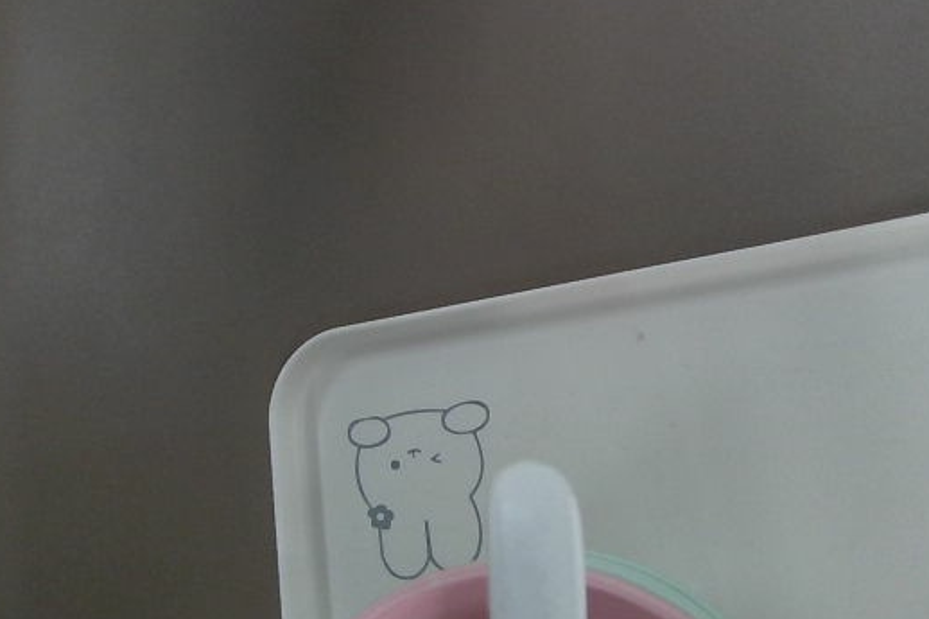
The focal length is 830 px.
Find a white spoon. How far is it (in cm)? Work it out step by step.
Pixel: (538, 601)
Edge pixels: (490, 600), (585, 600)
Span in the image = 585 - 490 = 95 px
Actual span ≈ 1.7 cm
Distance from the camera = focal length × actual span / span in the image = 830 × 1.7 / 95 = 14.9 cm
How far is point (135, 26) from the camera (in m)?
0.413
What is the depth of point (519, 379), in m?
0.315
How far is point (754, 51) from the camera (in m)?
0.308
